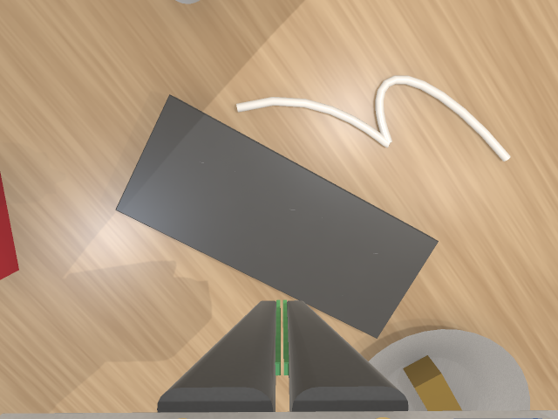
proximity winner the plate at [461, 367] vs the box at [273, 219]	The box
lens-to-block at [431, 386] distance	0.304 metres
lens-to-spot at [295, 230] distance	0.280 metres
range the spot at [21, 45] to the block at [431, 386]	0.426 metres
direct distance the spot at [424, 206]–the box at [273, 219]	0.133 metres
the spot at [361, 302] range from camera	0.294 metres
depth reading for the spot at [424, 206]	0.307 metres
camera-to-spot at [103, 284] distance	0.309 metres
